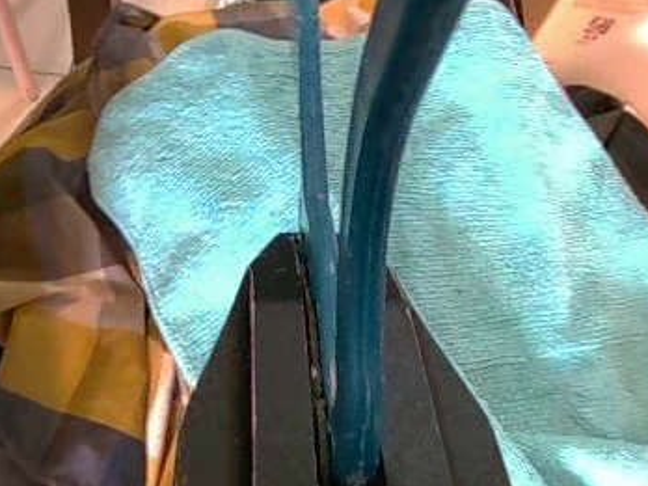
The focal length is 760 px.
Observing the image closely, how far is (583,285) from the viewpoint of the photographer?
0.937 feet

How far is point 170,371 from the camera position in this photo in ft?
0.866

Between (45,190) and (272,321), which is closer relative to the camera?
(272,321)

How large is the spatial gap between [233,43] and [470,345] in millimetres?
151

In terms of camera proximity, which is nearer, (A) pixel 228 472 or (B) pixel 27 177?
(A) pixel 228 472

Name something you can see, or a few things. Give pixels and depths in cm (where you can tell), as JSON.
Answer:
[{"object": "yellow plaid garment", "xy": [53, 257], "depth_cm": 29.0}, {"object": "turquoise towel", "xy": [529, 257], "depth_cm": 28.1}, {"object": "hanger", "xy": [310, 108]}]

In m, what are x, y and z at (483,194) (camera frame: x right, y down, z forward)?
(0.058, -0.019, 0.287)

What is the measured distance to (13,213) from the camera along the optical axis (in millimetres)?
299

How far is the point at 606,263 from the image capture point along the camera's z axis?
0.294 m

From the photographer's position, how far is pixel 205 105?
0.920 feet

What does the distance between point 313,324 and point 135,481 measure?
0.195 metres

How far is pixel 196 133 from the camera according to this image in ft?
0.903

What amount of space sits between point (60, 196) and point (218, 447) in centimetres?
25.0

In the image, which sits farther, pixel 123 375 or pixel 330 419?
pixel 123 375

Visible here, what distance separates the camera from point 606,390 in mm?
264

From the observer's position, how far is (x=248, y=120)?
272 millimetres

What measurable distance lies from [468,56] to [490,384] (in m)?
0.140

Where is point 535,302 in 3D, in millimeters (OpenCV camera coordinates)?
(72, 20, 273)
